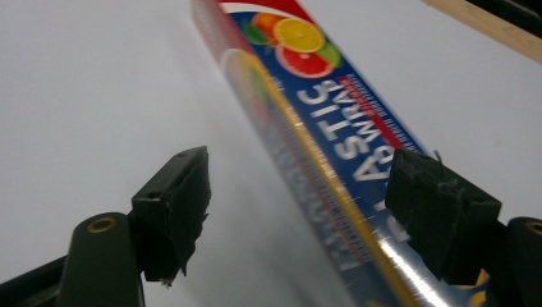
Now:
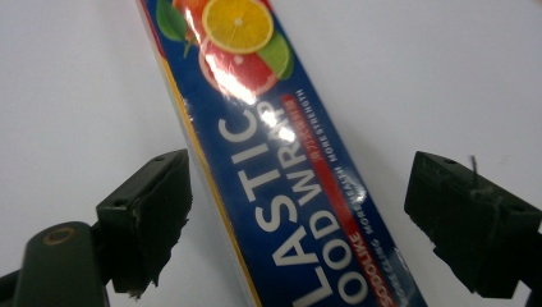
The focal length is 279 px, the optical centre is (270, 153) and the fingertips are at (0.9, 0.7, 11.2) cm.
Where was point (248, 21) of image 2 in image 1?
[306, 34]
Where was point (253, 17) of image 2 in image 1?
[308, 32]
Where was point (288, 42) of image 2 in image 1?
[335, 47]
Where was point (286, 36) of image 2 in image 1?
[333, 43]
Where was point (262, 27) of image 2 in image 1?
[316, 38]
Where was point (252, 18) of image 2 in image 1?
[308, 33]
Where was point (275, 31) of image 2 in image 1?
[325, 40]
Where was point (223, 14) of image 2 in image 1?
[288, 30]
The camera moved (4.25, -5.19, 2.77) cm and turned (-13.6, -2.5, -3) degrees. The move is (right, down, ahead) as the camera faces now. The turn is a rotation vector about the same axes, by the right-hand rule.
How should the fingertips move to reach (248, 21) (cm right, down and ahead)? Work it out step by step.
In image 1: (306, 34)
Lens distortion: small
Without the rotation = (306, 34) rotated by (13.6, 2.5, 3) degrees = (334, -53)
Shift in x = 334 − 248 = 86 px
Pixels from centre = 334 − 270 = 64 px
Depth = (focal length × move right − pixels from centre × move ahead) / shift = (279 × 4.25 − 64 × 2.77) / 86 = (1185.75 − 177.28) / 86 = 1008.47 / 86 = 11.7 cm
Right of the camera = (x − centre x) × depth / focal length = (248 − 270) × 11.7 / 279 = -0.9 cm
Down from the camera = (y − centre y) × depth / focal length = (21 − 153) × 11.7 / 279 = -5.5 cm
Offset = (right, down, depth) − fingertips = (-0.9, -5.5, 11.7) − (0.9, 0.7, 11.2) = (-1.8, -6.2, 0.5) cm
Would closing now pinch that exact spot? no
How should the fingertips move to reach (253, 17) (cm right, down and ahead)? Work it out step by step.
In image 1: (308, 32)
Lens distortion: small
Without the rotation = (308, 32) rotated by (13.6, 2.5, 3) degrees = (336, -56)
Shift in x = 336 − 253 = 83 px
Pixels from centre = 336 − 270 = 66 px
Depth = (focal length × move right − pixels from centre × move ahead) / shift = (279 × 4.25 − 66 × 2.77) / 83 = (1185.75 − 182.82) / 83 = 1002.93 / 83 = 12.1 cm
Right of the camera = (x − centre x) × depth / focal length = (253 − 270) × 12.1 / 279 = -0.7 cm
Down from the camera = (y − centre y) × depth / focal length = (17 − 153) × 12.1 / 279 = -5.9 cm
Offset = (right, down, depth) − fingertips = (-0.7, -5.9, 12.1) − (0.9, 0.7, 11.2) = (-1.6, -6.6, 0.9) cm
Would closing now pinch that exact spot? no
